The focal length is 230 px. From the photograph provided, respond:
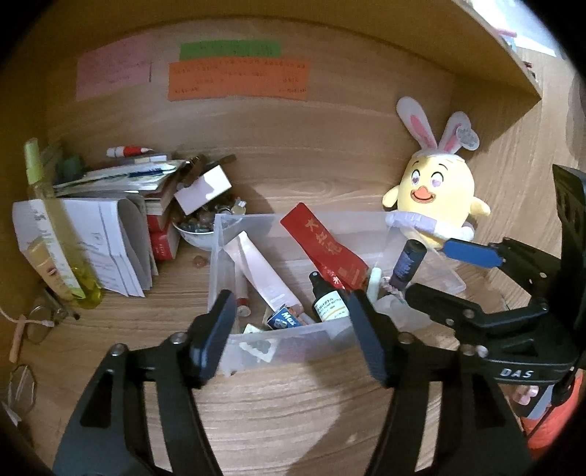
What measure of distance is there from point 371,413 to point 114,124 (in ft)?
1.628

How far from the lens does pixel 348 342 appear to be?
0.639 ft

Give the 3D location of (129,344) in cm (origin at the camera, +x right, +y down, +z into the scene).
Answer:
(-17.9, 11.9, 17.8)

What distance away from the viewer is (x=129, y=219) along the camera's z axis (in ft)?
0.643

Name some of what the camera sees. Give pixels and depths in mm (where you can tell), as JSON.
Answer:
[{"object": "wooden table", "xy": [278, 410], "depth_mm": 155}, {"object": "dark cylindrical bottle", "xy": [407, 265], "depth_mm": 222}, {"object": "pale pink tube", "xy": [260, 272], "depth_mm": 241}, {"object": "small blue packet", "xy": [284, 319], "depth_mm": 201}, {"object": "white label", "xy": [327, 304], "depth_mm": 212}, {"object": "yellow-green spray bottle", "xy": [55, 226]}]

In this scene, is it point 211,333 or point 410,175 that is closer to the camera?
point 211,333

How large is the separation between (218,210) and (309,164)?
0.172m

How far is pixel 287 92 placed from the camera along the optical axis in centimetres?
29.0

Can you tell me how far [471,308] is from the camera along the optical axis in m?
0.093

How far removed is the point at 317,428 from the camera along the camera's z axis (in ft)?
0.465

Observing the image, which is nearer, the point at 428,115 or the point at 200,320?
the point at 200,320

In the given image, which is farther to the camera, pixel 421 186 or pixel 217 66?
pixel 421 186

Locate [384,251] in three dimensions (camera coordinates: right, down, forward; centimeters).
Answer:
(15.3, 2.5, 35.2)

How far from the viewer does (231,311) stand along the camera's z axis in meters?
0.102

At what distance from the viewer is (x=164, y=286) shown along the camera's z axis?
256mm

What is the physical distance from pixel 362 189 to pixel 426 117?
19.6cm

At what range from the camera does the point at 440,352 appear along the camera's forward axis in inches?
2.44

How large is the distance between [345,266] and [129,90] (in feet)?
1.316
